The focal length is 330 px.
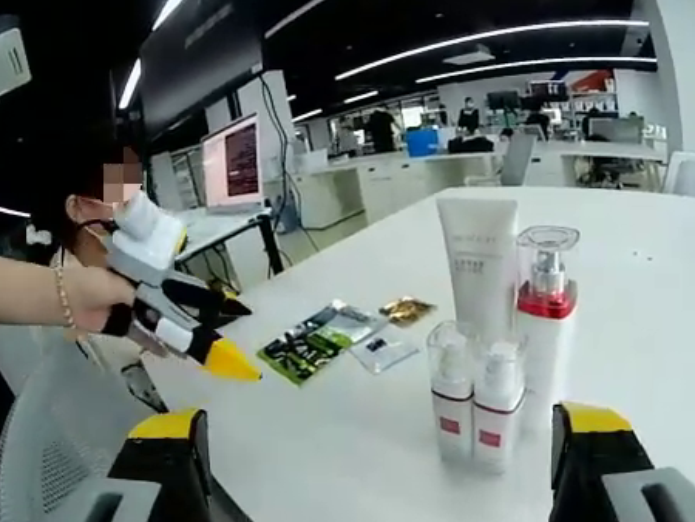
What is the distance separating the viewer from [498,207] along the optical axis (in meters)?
0.19

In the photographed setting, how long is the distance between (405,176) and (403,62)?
11.055 feet

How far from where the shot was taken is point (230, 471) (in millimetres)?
250

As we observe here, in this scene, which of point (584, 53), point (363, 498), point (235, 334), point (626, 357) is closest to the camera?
point (363, 498)

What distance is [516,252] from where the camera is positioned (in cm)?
19.4

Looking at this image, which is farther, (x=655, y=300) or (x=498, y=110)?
(x=498, y=110)

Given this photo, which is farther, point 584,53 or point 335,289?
point 584,53

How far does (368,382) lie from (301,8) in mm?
3976

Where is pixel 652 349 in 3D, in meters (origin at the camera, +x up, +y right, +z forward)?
(-0.096, 0.326, 0.226)

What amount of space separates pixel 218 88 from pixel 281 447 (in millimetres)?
712

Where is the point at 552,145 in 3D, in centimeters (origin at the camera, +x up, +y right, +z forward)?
(101.0, 172.5, 227.3)

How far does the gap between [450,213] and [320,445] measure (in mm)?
231

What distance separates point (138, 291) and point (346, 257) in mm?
517

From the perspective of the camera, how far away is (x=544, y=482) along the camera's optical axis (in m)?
0.17

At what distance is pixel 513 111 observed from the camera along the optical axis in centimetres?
453.2

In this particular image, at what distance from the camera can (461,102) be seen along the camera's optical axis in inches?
200.83

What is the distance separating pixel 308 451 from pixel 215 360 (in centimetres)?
11.8

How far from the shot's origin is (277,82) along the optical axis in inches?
184.79

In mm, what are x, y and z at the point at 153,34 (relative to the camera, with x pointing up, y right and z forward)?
(712, -637, 711)

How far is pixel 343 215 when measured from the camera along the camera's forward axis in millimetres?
4165

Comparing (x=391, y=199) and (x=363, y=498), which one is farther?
(x=391, y=199)

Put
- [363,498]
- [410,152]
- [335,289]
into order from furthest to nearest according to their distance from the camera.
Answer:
1. [410,152]
2. [335,289]
3. [363,498]

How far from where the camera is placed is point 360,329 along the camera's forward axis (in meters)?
0.44
